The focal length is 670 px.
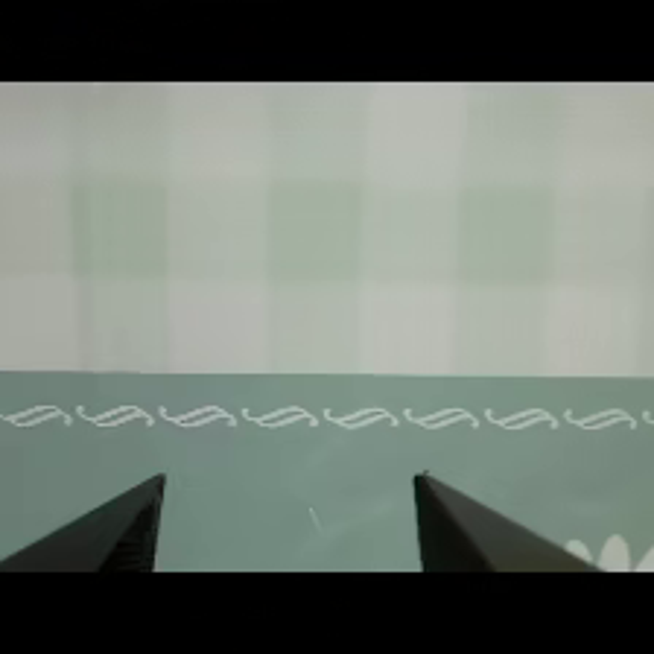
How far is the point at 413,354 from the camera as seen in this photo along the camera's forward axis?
304 millimetres

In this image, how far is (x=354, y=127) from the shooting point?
0.28m

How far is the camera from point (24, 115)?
0.28 meters

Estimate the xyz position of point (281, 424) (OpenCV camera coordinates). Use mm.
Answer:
(-1, 28, 309)

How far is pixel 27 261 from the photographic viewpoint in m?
0.29

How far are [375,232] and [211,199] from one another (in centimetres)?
7.2

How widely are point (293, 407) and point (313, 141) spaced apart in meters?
0.12

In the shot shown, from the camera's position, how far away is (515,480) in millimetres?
315

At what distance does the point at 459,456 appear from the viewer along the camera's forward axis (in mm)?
314

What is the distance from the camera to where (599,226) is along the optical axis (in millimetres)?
294

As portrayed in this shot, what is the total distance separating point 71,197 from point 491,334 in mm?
194

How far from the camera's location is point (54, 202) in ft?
0.94

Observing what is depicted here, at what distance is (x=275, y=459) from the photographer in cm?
31.1

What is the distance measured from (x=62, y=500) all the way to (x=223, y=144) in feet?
0.58

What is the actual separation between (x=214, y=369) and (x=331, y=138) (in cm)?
11.2

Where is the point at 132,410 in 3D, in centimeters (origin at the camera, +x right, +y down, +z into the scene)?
(-6.9, 2.1, 30.6)

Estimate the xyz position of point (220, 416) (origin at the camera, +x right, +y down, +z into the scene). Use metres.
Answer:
(-0.029, 0.024, 0.308)
